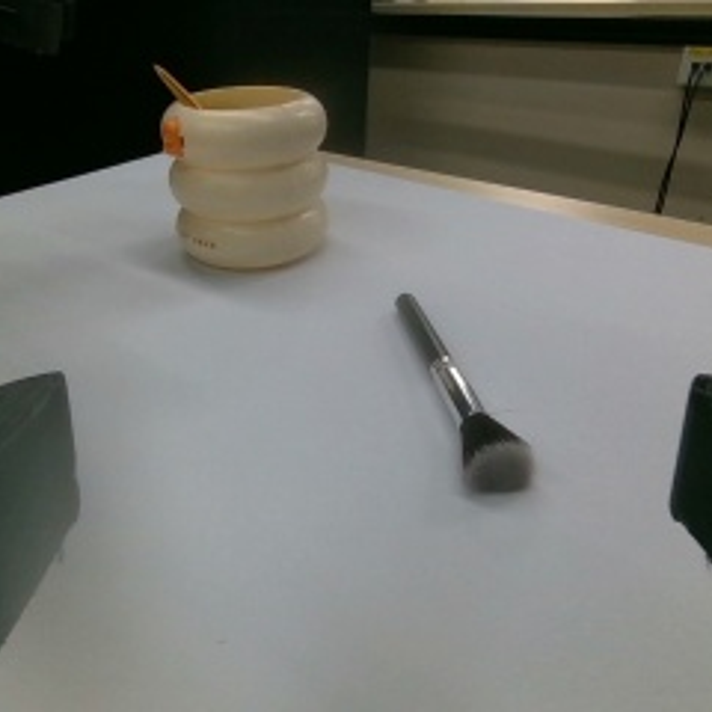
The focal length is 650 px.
**Question:** A tight bounding box around the cup near (x=247, y=176) must grow to also include the brush near (x=452, y=390). Which side edge has to be pushed outward, the left or right one?
**Answer:** right

**Question:** If the camera pans left, will the cup near (x=247, y=176) drift toward the middle of the frame?
**Answer:** yes

